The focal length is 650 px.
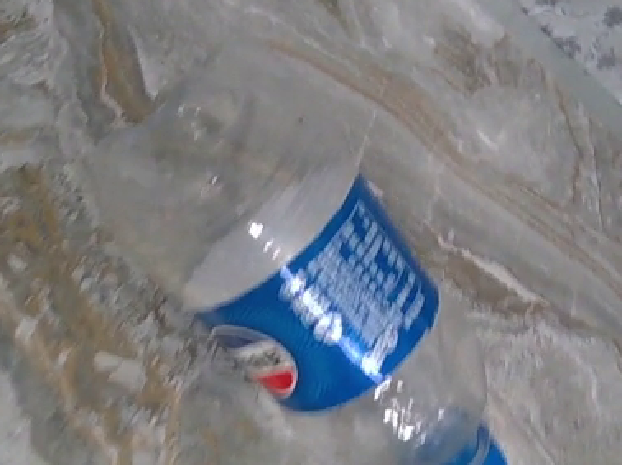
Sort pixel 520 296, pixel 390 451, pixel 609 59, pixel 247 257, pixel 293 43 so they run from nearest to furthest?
1. pixel 247 257
2. pixel 390 451
3. pixel 293 43
4. pixel 520 296
5. pixel 609 59

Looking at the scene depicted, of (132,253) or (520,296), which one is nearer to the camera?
(132,253)

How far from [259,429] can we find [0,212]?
3.94 inches

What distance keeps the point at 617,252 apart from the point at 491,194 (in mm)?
95

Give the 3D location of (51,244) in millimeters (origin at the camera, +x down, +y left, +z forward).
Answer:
(3, 71, 173)

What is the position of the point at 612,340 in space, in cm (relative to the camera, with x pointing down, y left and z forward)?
(5.3, -14.6, 31.6)

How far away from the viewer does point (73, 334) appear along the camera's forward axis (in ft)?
0.564

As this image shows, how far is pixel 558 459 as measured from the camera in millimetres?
281

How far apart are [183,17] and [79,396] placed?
0.398 ft

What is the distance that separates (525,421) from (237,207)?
18.3cm

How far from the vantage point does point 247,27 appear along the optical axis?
0.222 m

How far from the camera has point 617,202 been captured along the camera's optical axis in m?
0.337

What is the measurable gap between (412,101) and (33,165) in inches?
5.87

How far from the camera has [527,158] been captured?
0.299m

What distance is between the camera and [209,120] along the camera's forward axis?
0.501 ft

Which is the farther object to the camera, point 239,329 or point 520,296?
point 520,296

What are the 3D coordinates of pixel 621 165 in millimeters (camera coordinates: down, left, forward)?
(-34, -159, 343)

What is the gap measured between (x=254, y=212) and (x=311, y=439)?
95 millimetres

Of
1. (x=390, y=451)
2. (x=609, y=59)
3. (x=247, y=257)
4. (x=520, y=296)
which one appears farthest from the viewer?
(x=609, y=59)

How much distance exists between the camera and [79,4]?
18.9 centimetres

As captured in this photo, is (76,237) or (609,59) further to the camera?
(609,59)

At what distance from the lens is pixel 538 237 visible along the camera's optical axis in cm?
29.5

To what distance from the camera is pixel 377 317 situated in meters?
0.161
